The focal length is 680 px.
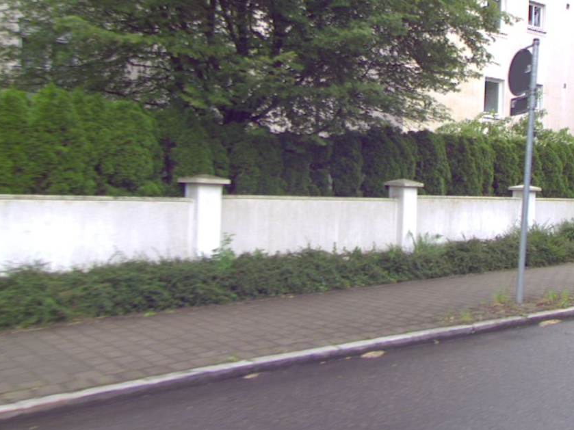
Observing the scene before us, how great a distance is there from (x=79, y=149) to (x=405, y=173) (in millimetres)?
5819

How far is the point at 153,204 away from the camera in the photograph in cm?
854

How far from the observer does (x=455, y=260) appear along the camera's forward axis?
11.2 metres

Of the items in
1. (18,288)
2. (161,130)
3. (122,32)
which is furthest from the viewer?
(161,130)

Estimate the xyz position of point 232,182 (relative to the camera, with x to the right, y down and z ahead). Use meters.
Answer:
(-0.81, -0.47, 10.14)

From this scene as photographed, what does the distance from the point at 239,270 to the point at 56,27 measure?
398 cm

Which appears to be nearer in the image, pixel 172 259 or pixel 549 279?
pixel 172 259

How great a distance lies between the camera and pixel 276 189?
1015 centimetres

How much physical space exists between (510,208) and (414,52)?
148 inches

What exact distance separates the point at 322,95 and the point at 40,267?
423 centimetres

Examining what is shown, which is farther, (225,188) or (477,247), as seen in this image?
(477,247)

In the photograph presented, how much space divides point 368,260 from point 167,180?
3.14m

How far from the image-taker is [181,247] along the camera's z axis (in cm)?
886

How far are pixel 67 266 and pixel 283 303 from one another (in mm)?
2495

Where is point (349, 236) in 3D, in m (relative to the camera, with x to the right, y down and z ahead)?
(1.00, 0.32, 10.69)

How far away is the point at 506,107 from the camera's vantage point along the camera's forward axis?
21.5 meters

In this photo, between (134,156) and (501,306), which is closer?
(501,306)

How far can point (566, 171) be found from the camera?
1554 cm

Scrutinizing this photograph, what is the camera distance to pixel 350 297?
858 centimetres

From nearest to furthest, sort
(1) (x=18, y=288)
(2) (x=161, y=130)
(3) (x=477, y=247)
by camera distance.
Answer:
(1) (x=18, y=288) → (2) (x=161, y=130) → (3) (x=477, y=247)

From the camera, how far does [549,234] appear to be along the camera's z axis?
1312 cm

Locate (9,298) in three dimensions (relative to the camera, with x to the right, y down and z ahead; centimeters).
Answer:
(-270, 78, 683)

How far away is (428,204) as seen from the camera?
11.9 meters
